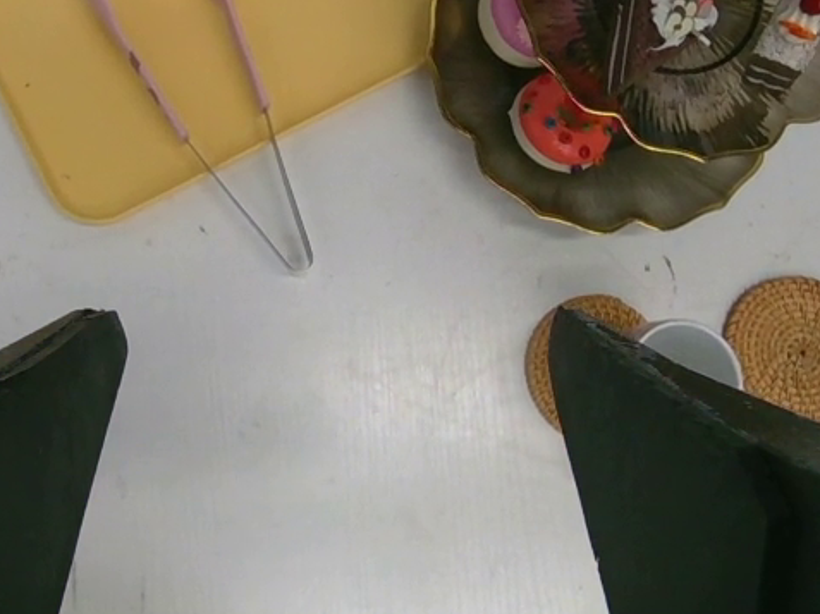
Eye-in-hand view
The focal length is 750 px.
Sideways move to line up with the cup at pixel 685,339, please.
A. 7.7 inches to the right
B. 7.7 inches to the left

A.

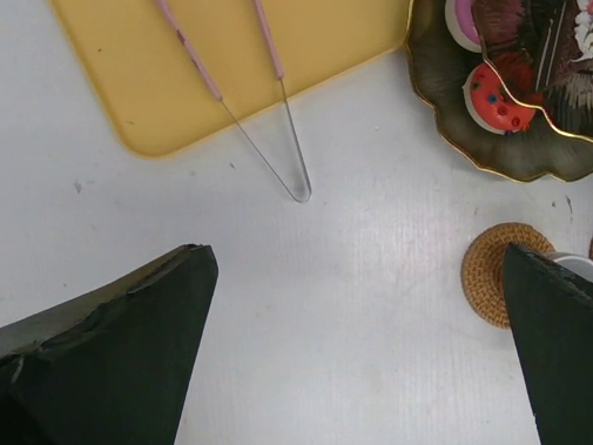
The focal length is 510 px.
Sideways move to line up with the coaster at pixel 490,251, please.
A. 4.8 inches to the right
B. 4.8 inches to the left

A.

